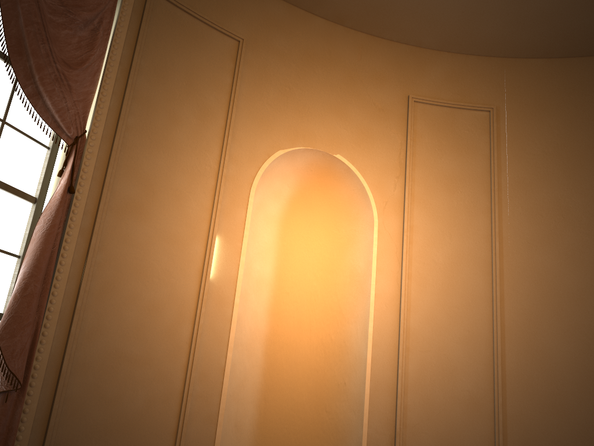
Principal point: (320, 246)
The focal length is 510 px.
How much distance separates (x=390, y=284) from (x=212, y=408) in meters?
1.44

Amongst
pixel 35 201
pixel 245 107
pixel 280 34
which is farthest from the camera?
pixel 280 34

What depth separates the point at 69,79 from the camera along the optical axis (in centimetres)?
269

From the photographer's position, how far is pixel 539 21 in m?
3.84

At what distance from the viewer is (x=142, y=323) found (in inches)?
110

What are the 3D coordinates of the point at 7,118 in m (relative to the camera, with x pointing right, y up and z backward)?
(-1.58, 0.64, -2.59)

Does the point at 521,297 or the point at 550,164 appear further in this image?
the point at 550,164

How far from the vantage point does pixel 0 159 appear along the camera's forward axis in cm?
255

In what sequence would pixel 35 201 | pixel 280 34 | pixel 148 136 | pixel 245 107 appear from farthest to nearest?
pixel 280 34, pixel 245 107, pixel 148 136, pixel 35 201

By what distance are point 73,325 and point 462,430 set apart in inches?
96.0

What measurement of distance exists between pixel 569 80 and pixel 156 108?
319 centimetres

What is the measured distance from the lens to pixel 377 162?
3.82 metres

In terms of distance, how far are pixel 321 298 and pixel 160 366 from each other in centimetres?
136

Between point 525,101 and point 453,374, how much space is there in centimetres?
224

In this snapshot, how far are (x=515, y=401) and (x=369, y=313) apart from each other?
44.5 inches

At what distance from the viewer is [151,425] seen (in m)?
2.72

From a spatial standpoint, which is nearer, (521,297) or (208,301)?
(208,301)

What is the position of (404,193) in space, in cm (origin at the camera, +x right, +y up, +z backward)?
(62, 39, -381)

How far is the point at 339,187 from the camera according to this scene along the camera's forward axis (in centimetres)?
391

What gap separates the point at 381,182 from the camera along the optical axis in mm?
3788

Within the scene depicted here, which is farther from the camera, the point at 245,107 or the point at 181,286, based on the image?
the point at 245,107

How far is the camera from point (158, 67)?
3.12m

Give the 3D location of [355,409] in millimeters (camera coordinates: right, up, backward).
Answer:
(231, -1072, -3388)
